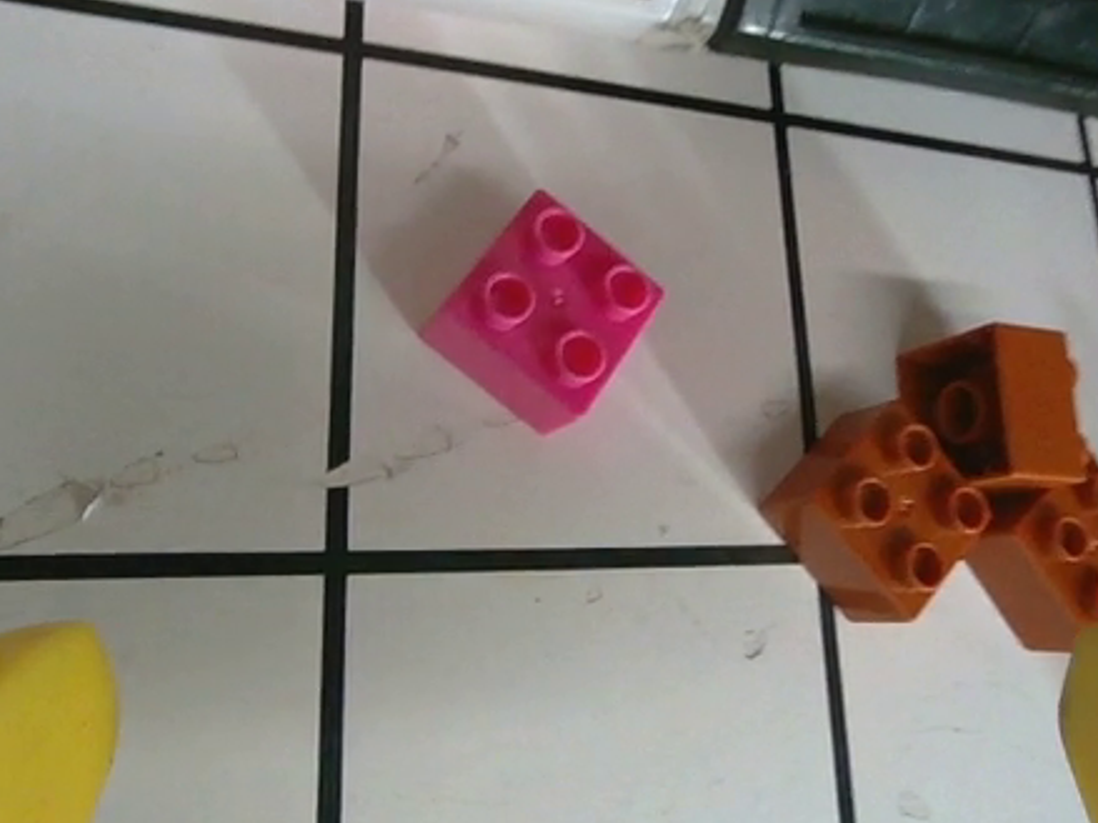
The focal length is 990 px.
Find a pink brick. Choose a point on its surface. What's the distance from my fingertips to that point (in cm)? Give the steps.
Where the fingertips would meet: pixel (585, 673), depth ≈ 9.4 cm
Pink brick: pixel (543, 308), depth ≈ 17.6 cm
Ahead = object depth - fingertip depth = 17.6 - 9.4 = 8.2 cm
Right of the fingertips ≈ -0.6 cm
Down from the fingertips ≈ -3.5 cm
Distance = √(ahead² + right² + down²) = √(8.2² + (-0.6)² + (-3.5)²) = 8.9 cm
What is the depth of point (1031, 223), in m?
0.255
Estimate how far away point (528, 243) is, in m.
0.177
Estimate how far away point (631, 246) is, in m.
0.209
